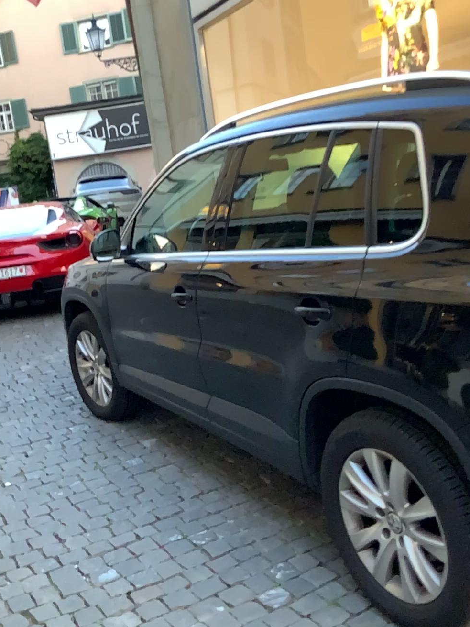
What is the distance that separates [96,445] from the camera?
4.14 meters

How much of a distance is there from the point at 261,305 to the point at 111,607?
1147mm

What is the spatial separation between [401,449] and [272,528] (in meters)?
1.06

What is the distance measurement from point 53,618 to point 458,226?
5.91 feet

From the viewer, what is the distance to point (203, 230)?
10.1 feet

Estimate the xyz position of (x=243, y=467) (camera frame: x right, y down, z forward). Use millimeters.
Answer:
(41, 742, 3705)

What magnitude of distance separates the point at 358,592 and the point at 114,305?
6.37 ft

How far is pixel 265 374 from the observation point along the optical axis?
2753 millimetres

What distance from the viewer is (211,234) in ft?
10.0

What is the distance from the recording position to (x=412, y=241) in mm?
2185

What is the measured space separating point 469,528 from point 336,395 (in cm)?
70

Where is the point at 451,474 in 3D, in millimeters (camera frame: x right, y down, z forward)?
(573, 426, 2052)

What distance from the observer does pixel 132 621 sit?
250 centimetres

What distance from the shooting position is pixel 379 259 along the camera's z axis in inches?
89.3

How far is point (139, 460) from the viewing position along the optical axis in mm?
3904

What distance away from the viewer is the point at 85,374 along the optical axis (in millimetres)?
4504

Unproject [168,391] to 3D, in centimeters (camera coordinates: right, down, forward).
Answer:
(-31, 37, 357)
